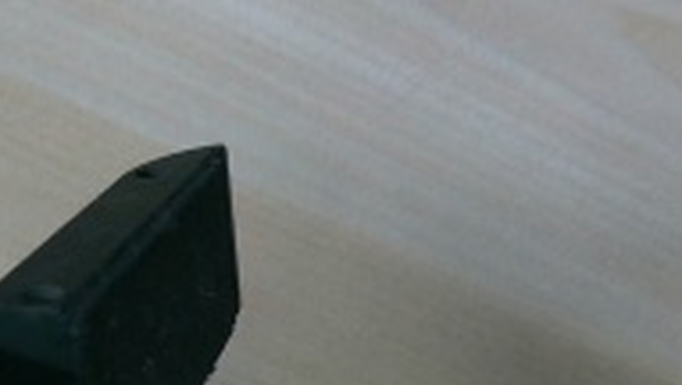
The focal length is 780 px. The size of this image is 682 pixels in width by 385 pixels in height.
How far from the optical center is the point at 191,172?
0.090 meters

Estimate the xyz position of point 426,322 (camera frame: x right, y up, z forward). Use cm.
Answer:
(1.7, -2.4, 14.7)

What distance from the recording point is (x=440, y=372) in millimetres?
144

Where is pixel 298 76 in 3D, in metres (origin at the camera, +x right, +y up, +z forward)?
(-0.008, 0.024, 0.159)

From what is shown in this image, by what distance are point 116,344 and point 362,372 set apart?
0.078 metres

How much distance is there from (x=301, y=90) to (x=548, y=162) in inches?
2.03

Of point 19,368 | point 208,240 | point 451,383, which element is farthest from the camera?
point 451,383

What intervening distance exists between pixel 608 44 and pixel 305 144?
67 mm

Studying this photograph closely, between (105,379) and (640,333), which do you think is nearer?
(105,379)

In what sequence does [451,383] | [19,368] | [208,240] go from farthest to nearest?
[451,383] → [208,240] → [19,368]

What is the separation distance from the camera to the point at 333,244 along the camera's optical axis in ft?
0.496

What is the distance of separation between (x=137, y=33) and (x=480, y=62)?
69 mm

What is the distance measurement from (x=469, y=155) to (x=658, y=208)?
0.040 m

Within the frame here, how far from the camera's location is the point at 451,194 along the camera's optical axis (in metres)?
0.152

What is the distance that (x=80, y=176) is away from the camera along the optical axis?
0.513 feet

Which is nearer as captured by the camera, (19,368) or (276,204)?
(19,368)

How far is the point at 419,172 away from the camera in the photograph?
0.154 meters

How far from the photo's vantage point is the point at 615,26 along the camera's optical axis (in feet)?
0.522

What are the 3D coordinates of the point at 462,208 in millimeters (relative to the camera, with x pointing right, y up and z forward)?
(24, -3, 152)

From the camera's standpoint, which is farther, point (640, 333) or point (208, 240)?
point (640, 333)

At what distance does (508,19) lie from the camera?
0.526 feet

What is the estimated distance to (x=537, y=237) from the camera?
149mm

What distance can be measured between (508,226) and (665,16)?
60 mm
